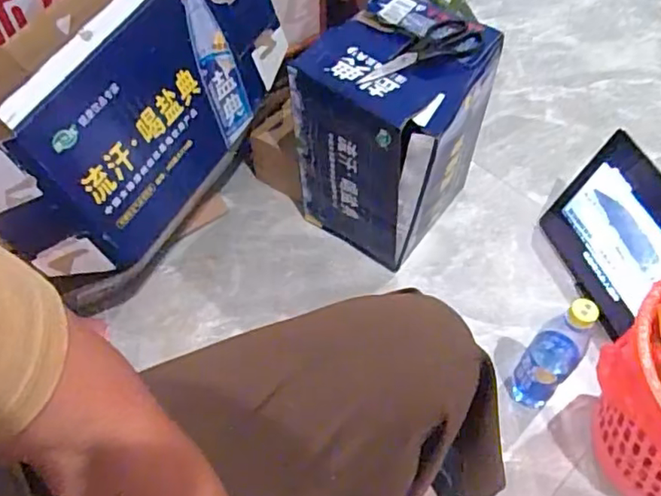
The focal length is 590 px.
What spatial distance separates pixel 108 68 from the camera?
2.352 feet

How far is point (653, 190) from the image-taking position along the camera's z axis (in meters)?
0.868

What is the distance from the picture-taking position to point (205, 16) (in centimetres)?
80.5

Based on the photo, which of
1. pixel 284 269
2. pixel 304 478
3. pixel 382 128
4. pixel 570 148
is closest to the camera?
pixel 304 478

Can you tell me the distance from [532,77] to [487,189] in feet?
1.223

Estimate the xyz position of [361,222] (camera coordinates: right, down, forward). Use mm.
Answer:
(50, -41, 941)

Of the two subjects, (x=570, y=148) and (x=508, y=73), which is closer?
(x=570, y=148)

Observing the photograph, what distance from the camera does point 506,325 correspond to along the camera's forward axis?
932 millimetres

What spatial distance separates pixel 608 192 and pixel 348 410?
2.384 ft

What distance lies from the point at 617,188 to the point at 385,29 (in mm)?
433

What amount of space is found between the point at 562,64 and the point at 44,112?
3.704ft

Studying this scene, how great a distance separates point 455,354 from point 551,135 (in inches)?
37.75

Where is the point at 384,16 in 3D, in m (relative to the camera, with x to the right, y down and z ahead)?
(0.081, -0.349, 0.885)

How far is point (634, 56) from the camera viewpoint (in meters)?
1.386

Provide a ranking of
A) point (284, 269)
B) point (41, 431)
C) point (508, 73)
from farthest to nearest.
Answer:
point (508, 73)
point (284, 269)
point (41, 431)

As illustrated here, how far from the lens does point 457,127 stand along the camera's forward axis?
813 mm

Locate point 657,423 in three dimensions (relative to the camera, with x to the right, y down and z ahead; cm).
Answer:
(34.6, 18.5, 61.8)

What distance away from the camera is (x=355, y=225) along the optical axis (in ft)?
3.144

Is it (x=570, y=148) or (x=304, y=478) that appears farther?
(x=570, y=148)

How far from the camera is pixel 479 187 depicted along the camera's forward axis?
112.1 cm

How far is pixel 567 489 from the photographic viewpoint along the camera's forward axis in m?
0.791

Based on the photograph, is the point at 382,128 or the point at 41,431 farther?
the point at 382,128

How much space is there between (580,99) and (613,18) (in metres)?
0.382
